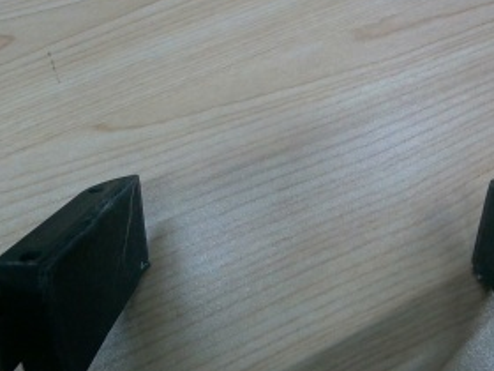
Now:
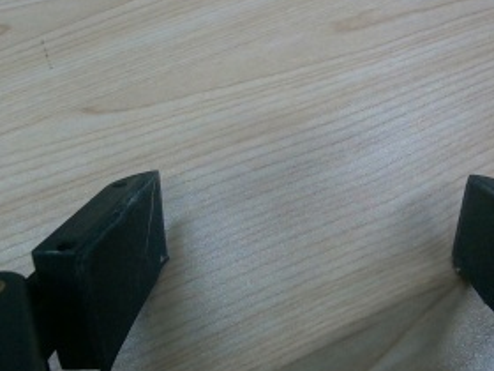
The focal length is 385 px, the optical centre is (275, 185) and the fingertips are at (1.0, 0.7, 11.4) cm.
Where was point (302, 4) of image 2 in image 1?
[321, 10]
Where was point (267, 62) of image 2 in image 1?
[286, 73]
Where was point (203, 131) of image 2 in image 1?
[222, 149]
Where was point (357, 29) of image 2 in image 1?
[378, 36]
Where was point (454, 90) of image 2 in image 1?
[482, 102]
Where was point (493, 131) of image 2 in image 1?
out of view
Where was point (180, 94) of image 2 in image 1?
[196, 109]
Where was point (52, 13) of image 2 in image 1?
[58, 22]
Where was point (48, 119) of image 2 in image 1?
[58, 137]
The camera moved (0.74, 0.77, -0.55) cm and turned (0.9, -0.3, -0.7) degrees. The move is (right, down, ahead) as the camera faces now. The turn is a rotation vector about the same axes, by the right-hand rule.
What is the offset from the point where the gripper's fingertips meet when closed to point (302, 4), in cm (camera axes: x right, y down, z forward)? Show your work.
Same point in image 1: (321, 10)
Lens distortion: small
Corrected for the turn = (321, 10) rotated by (-0.9, 0.3, 0.7) degrees = (325, 18)
Shift in x = 325 - 302 = 23 px
Pixels from centre = 325 - 275 = 50 px
Depth = (focal length × move right - pixels from centre × move ahead) / shift = (385 × 0.74 - 50 × (-0.55)) / 23 = (284.9 - (-27.5)) / 23 = 312.4 / 23 = 13.6 cm
Right of the camera = (x - centre x) × depth / focal length = (302 - 275) × 13.6 / 385 = 1.0 cm
Down from the camera = (y - centre y) × depth / focal length = (4 - 185) × 13.6 / 385 = -6.4 cm
From the fingertips = (right, down, depth) - fingertips = (1.0, -6.4, 13.6) - (1.0, 0.7, 11.4) = (0.0, -7.1, 2.2) cm
Would closing now pinch that exact spot? no
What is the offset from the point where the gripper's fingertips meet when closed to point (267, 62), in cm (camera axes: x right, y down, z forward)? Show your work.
Same point in image 1: (286, 73)
Lens distortion: small
Corrected for the turn = (286, 73) rotated by (-0.9, 0.3, 0.7) degrees = (289, 80)
Shift in x = 289 - 267 = 22 px
Pixels from centre = 289 - 275 = 14 px
Depth = (focal length × move right - pixels from centre × move ahead) / shift = (385 × 0.74 - 14 × (-0.55)) / 22 = (284.9 - (-7.7)) / 22 = 292.6 / 22 = 13.3 cm
Right of the camera = (x - centre x) × depth / focal length = (267 - 275) × 13.3 / 385 = -0.3 cm
Down from the camera = (y - centre y) × depth / focal length = (62 - 185) × 13.3 / 385 = -4.2 cm
From the fingertips = (right, down, depth) - fingertips = (-0.3, -4.2, 13.3) - (1.0, 0.7, 11.4) = (-1.3, -4.9, 1.9) cm
Would closing now pinch that exact spot? no
